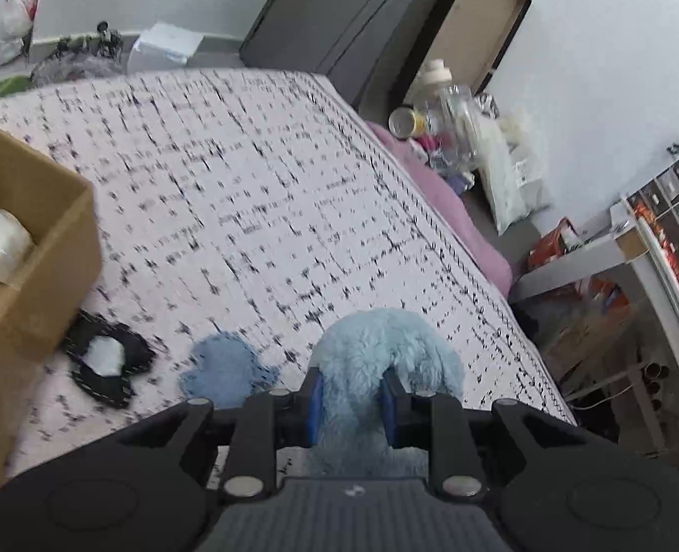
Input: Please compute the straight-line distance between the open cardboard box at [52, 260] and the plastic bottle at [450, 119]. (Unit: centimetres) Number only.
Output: 69.8
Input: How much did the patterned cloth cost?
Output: Can't tell from the photo.
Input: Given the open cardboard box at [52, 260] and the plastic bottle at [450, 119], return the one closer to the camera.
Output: open cardboard box
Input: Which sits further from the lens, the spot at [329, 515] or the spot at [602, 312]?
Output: spot at [602, 312]
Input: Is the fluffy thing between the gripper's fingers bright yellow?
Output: No, it's light blue.
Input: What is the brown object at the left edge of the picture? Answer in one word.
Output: Box
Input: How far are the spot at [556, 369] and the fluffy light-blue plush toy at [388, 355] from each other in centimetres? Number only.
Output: 78.8
